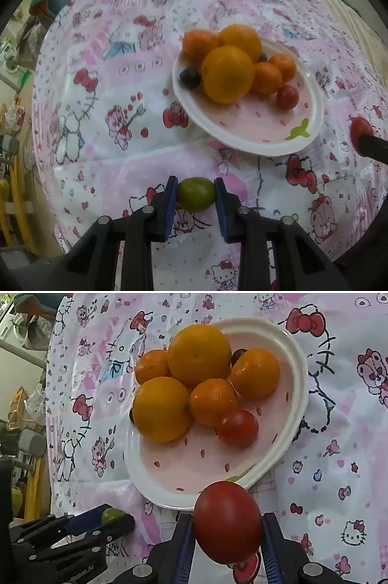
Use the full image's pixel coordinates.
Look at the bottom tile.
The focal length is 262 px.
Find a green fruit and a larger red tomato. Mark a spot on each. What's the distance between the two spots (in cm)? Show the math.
Green fruit: pixel (112, 514), depth ≈ 24.2 cm
Larger red tomato: pixel (228, 527), depth ≈ 10.8 cm
Gap across the image ≈ 12.0 cm
Depth gap = 24.2 − 10.8 = 13.4 cm
Straight-line distance = √(gap across the image² + depth gap²) = √(12.0² + 13.4²) = 18.0 cm
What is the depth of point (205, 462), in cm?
23.5
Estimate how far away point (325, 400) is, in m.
0.186
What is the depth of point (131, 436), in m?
0.268
